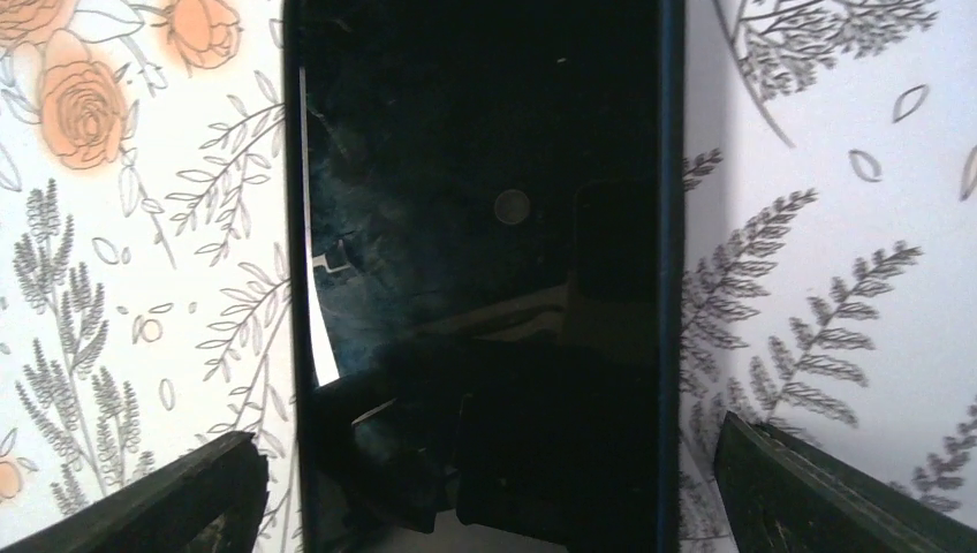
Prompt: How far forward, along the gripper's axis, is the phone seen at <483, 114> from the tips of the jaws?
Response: 1.3 in from the fingertips.

